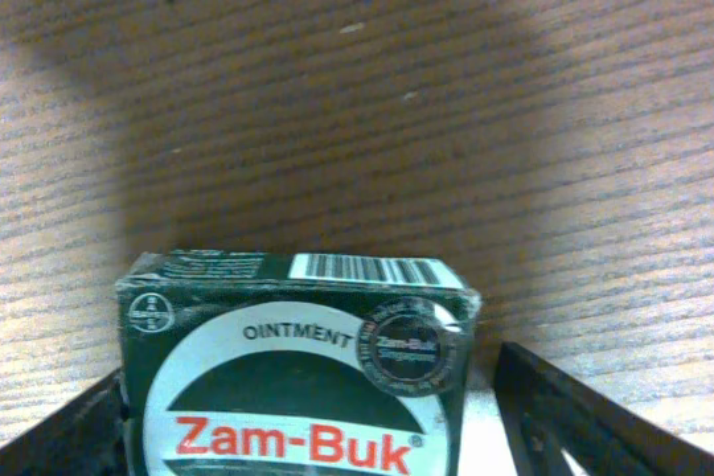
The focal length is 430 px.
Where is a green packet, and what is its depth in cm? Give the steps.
Location: (296, 352)
Endpoints: (123, 362), (467, 362)
Apparent size = 467 − 123 = 344 px
Actual size ≈ 6.4 cm
Depth = focal length × actual size ÷ apparent size = 430 × 6.4 ÷ 344 = 8.0 cm
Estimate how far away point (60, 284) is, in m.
0.102
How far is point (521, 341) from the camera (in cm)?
9.6
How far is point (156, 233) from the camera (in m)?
0.098
